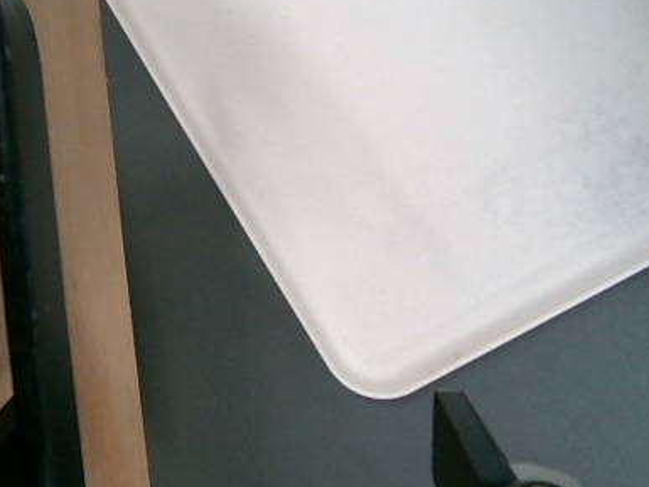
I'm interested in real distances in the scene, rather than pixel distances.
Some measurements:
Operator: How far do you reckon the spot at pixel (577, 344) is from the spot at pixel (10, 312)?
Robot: The spot at pixel (10, 312) lies at a distance from the spot at pixel (577, 344) of about 32.4 cm.
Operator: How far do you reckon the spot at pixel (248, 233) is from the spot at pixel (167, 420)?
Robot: The spot at pixel (167, 420) lies at a distance from the spot at pixel (248, 233) of about 13.8 cm.
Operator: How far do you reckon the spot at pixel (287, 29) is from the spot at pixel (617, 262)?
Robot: The spot at pixel (617, 262) lies at a distance from the spot at pixel (287, 29) of about 22.5 cm.
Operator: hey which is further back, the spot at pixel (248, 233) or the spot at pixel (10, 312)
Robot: Of the spot at pixel (248, 233) and the spot at pixel (10, 312), the one with the larger depth is the spot at pixel (248, 233).
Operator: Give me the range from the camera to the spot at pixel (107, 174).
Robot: The camera sees the spot at pixel (107, 174) at a depth of 22.1 cm.
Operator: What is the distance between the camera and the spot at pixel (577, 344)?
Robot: The picture puts the spot at pixel (577, 344) at a depth of 37.5 cm.
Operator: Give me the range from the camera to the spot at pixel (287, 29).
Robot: The distance from the camera to the spot at pixel (287, 29) is 37.3 cm.
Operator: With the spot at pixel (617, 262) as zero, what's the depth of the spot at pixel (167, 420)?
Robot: Seen from the camera, the spot at pixel (167, 420) lies further off than the spot at pixel (617, 262) by about 6.5 cm.
